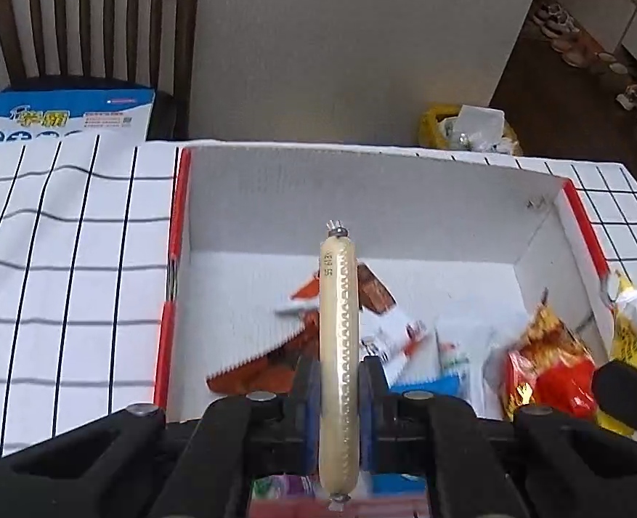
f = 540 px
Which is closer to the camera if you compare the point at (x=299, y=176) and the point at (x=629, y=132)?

The point at (x=299, y=176)

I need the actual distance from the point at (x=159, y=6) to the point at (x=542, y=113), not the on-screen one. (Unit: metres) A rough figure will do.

1.58 metres

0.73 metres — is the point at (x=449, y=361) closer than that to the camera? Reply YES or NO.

YES

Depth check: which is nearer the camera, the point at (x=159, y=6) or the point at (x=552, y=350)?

The point at (x=552, y=350)

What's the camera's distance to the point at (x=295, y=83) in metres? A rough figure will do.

1.20 metres

